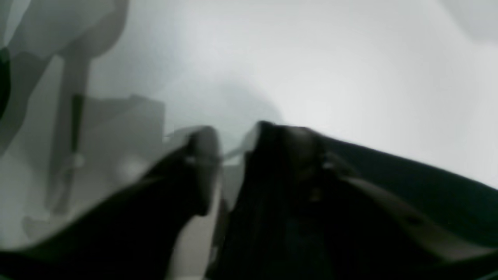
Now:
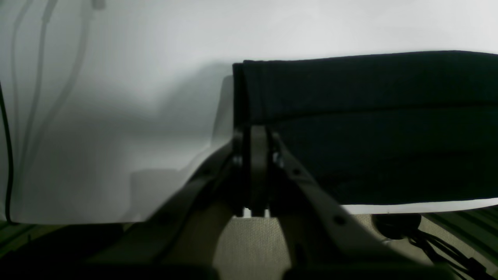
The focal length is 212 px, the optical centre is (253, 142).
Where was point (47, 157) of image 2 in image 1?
out of view
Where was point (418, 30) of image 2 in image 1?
out of view
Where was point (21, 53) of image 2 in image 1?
out of view
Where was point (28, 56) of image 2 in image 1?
out of view
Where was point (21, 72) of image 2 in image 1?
out of view
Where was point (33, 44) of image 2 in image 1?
out of view
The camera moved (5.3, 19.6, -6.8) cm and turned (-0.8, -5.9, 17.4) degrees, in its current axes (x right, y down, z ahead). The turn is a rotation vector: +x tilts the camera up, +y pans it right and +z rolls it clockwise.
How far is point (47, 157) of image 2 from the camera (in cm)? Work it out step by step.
Same point in image 1: out of view, so can't triangulate
Depth by eye ≈ 23.0 cm
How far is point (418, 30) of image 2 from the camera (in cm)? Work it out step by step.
Same point in image 1: out of view, so can't triangulate
Depth by eye ≈ 19.5 cm
